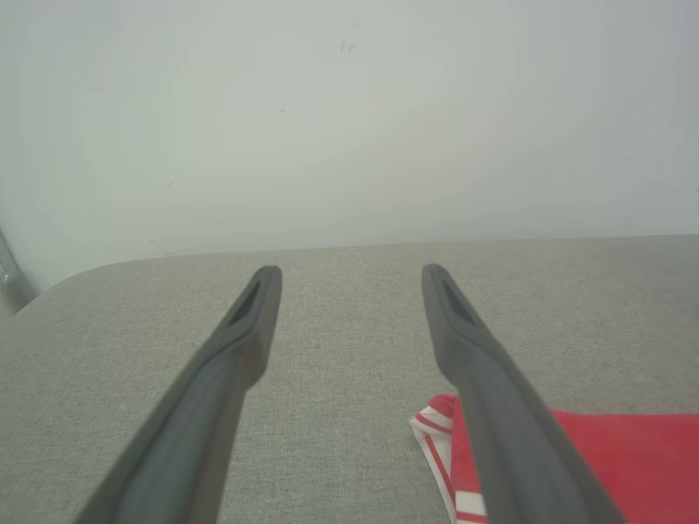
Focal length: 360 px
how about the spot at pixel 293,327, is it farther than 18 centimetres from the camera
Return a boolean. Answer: true
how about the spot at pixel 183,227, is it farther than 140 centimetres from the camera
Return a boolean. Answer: false
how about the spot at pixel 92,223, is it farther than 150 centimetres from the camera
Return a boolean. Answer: false
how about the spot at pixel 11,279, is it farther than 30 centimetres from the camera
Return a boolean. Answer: true
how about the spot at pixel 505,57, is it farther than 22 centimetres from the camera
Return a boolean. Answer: true
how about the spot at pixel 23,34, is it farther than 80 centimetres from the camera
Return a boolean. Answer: false
